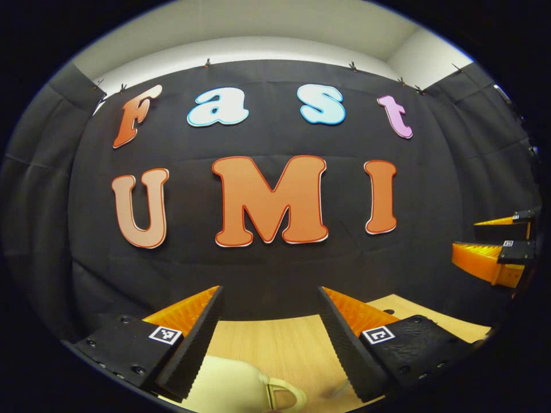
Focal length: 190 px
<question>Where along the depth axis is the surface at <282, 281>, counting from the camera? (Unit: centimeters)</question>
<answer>56</answer>
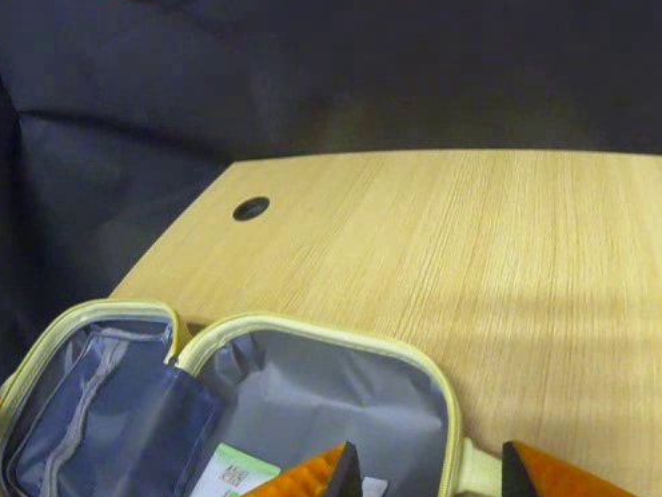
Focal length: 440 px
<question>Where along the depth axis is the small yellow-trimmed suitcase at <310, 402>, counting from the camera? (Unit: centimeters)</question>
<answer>30</answer>
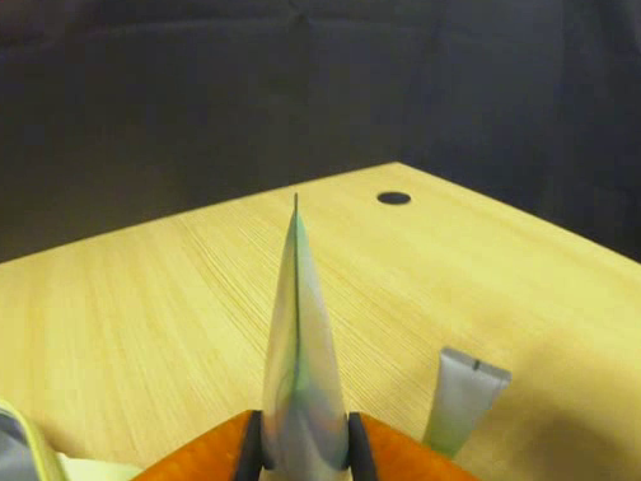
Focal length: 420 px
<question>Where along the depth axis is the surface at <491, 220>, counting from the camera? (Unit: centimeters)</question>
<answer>56</answer>
